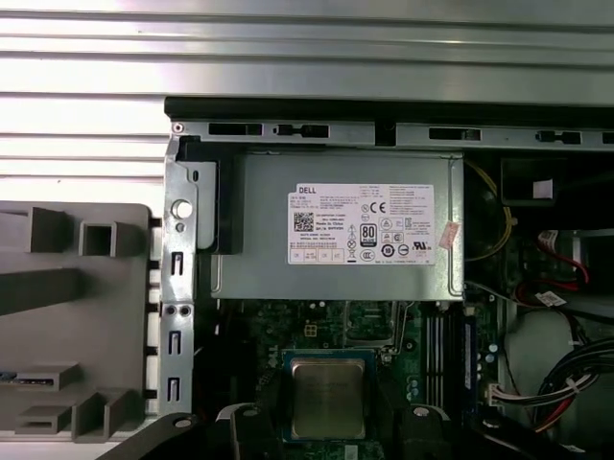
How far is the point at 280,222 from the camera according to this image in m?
0.199

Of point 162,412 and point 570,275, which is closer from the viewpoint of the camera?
point 162,412

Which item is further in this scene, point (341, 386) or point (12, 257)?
point (12, 257)

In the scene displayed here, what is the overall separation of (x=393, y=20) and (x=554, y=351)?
0.353 m

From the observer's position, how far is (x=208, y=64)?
14.33 inches

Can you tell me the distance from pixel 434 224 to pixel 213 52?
0.285 metres

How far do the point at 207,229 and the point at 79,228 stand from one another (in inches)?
9.02

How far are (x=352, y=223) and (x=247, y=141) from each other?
0.224 feet

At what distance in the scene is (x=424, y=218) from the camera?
0.660ft

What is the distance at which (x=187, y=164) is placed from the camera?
0.613ft

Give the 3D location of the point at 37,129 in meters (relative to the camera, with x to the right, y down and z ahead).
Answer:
(-0.257, -0.100, 0.358)

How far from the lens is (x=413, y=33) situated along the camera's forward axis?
1.213 feet

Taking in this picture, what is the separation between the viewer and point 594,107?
0.192 metres

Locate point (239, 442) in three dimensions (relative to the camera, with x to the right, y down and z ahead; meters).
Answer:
(-0.016, 0.049, 0.090)

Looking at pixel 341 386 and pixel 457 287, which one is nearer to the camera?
pixel 341 386

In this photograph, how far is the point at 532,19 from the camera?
0.372 meters

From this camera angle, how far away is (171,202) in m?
0.185

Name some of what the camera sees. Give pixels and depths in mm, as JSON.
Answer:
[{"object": "cpu", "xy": [329, 399], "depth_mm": 149}, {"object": "grey power supply", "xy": [269, 230], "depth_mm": 199}]
